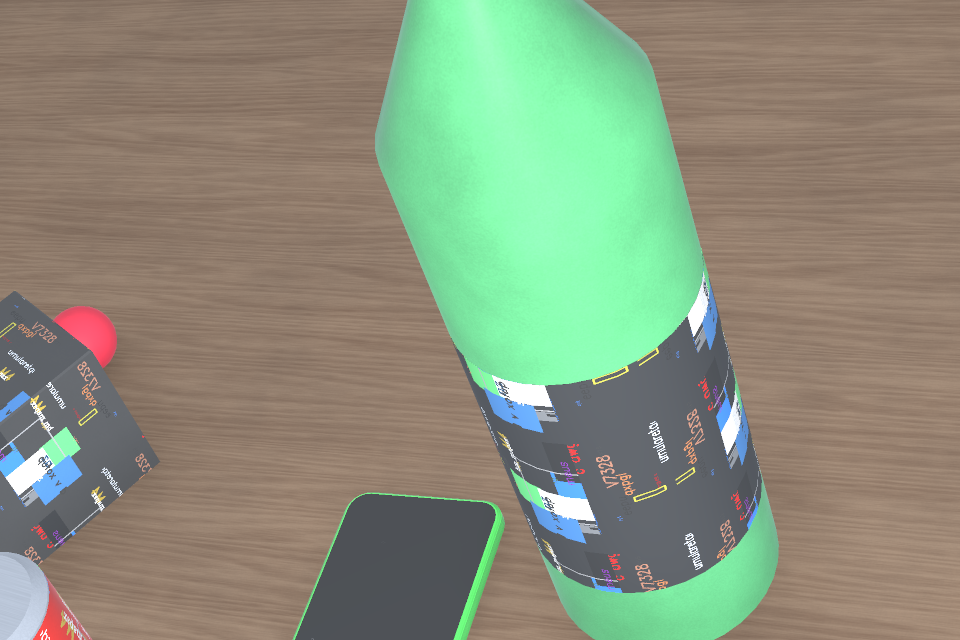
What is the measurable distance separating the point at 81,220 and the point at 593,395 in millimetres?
456

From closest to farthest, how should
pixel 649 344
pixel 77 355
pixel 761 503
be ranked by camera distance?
pixel 649 344 < pixel 761 503 < pixel 77 355

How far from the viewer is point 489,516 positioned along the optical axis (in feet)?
2.529

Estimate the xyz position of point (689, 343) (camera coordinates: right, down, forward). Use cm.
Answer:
(6.8, 0.8, 61.9)

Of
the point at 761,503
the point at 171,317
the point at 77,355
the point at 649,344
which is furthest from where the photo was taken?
the point at 171,317

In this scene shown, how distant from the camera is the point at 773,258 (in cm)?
83.8

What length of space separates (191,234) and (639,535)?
14.74 inches

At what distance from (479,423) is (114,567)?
0.549 feet

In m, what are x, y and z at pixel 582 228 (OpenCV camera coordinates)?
(0.030, -0.027, 0.563)

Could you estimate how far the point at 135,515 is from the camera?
0.836m

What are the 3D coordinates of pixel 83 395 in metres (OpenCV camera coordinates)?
(-0.167, 0.032, 0.808)

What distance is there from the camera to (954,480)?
732 millimetres

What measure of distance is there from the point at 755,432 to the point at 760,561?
0.259 feet

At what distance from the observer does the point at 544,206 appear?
55.3 centimetres

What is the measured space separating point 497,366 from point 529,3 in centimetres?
12.6

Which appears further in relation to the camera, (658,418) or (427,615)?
(427,615)

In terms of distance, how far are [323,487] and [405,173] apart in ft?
0.915

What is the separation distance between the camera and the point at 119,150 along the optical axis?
102.2 centimetres

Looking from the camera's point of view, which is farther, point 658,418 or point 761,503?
point 761,503

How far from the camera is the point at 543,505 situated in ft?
2.188

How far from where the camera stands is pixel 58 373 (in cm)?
79.7

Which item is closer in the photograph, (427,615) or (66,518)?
(427,615)

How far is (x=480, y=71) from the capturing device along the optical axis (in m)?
0.541
